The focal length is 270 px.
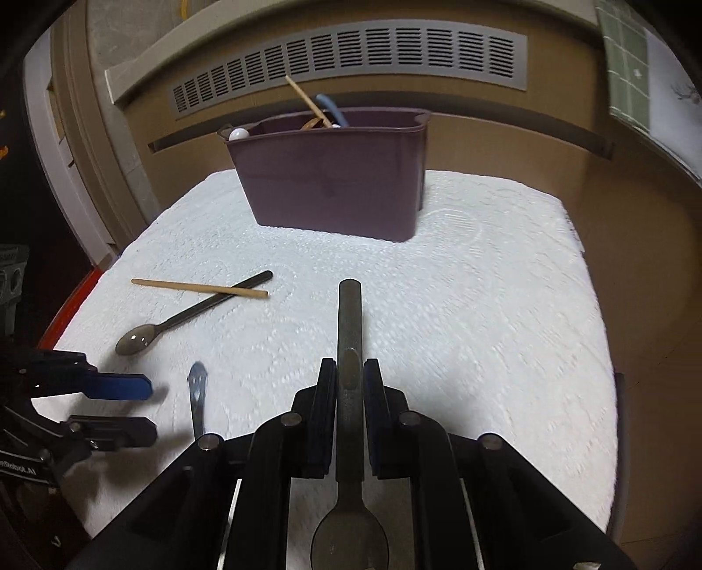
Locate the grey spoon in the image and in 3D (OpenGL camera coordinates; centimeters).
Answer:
(136, 342), at (-18.3, -3.9, -17.7)

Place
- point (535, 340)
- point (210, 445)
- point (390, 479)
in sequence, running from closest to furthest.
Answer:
point (210, 445), point (390, 479), point (535, 340)

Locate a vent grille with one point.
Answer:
(351, 62)

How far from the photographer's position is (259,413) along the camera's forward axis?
145 mm

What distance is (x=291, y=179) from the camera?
219mm

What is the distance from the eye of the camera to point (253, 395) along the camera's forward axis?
15.3 centimetres

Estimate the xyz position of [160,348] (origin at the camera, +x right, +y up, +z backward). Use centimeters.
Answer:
(-15.7, -4.3, -18.2)

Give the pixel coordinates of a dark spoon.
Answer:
(350, 316)

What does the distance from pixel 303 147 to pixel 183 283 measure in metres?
0.166

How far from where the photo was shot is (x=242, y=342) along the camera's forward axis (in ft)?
0.592

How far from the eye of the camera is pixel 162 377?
6.44 inches

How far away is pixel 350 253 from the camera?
230 millimetres

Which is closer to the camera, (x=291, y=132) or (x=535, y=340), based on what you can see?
(x=535, y=340)

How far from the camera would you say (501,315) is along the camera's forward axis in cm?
17.0

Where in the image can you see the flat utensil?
(198, 386)

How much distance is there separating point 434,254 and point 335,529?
206 millimetres

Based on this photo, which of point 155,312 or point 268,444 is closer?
point 268,444

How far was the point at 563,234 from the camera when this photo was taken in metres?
0.217

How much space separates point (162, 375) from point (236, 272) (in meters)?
0.114

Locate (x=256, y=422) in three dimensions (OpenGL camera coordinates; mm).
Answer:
(-55, -74, -141)

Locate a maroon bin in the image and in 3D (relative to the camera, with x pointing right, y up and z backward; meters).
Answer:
(334, 184), at (-0.013, 0.094, -0.210)

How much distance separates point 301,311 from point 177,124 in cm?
50.2

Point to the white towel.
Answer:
(483, 329)
